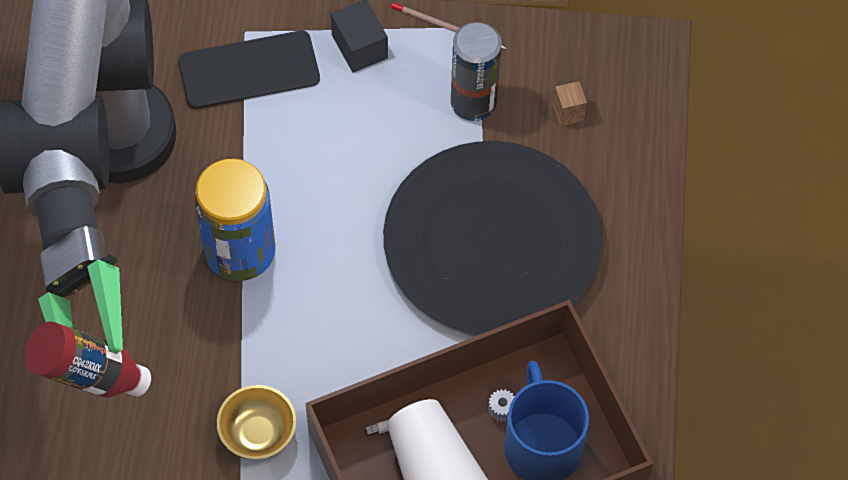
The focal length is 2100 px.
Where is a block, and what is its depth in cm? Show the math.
Pixel: (359, 36)
Opposite edges: (345, 7), (373, 63)
Size in the image = √((373 − 345)² + (63 − 7)²) = 63 px
Physical size ≈ 7.2 cm
Depth = focal length × physical size ÷ size in the image = 2100 × 7.2 ÷ 63 = 240.0 cm
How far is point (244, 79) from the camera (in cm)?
241.3
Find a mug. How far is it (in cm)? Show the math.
Pixel: (545, 429)
Opposite edges: (508, 416), (586, 432)
Size in the image = √((586 − 508)² + (432 − 416)²) = 80 px
Physical size ≈ 8.3 cm
Depth = focal length × physical size ÷ size in the image = 2100 × 8.3 ÷ 80 = 217.9 cm
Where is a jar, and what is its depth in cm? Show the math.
Pixel: (235, 219)
Opposite edges: (199, 224), (271, 215)
Size in the image = √((271 − 199)² + (224 − 215)²) = 73 px
Physical size ≈ 7.5 cm
Depth = focal length × physical size ÷ size in the image = 2100 × 7.5 ÷ 73 = 215.8 cm
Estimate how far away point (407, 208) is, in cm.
233.5
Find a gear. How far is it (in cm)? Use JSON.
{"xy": [498, 401], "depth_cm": 222.6}
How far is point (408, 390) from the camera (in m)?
2.237
